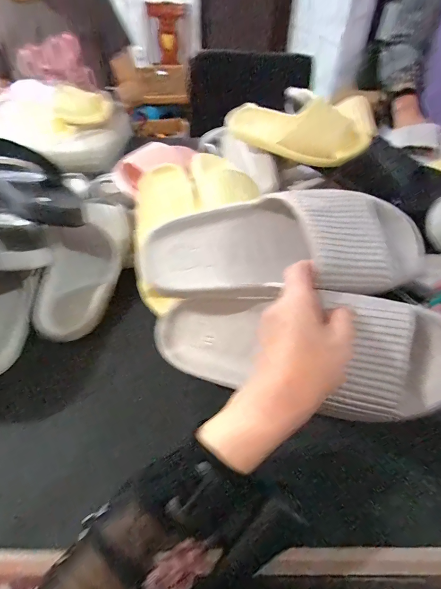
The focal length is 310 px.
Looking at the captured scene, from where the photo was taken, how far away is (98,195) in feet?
1.93

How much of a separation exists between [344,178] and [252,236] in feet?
1.18

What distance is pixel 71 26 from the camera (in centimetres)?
97.0

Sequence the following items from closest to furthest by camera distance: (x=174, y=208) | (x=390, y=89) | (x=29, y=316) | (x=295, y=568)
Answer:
(x=295, y=568), (x=29, y=316), (x=174, y=208), (x=390, y=89)

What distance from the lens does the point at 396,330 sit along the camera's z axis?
0.872 ft

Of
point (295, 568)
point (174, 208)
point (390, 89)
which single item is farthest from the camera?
point (390, 89)

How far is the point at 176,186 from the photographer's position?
0.50 meters

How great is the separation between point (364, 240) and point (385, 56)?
110.1 centimetres

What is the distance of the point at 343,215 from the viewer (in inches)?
11.65

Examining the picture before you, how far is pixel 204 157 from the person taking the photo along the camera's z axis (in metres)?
0.55

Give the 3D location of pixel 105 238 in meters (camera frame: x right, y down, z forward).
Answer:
(-0.161, -0.077, 0.435)

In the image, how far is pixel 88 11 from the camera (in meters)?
0.96

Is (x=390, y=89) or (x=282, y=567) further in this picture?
(x=390, y=89)

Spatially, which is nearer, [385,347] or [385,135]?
[385,347]

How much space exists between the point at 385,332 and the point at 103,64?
1255 millimetres

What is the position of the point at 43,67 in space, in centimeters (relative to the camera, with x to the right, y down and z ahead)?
(-57.8, -73.8, 101.5)

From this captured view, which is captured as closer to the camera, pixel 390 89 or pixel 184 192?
pixel 184 192

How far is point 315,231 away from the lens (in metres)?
0.27

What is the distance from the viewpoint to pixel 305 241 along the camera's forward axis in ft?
0.88

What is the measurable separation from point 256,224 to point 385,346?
0.536 feet

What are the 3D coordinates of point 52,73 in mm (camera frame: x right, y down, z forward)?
(-553, -729, 1027)

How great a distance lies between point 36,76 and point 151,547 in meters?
1.34

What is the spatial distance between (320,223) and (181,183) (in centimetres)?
29.2
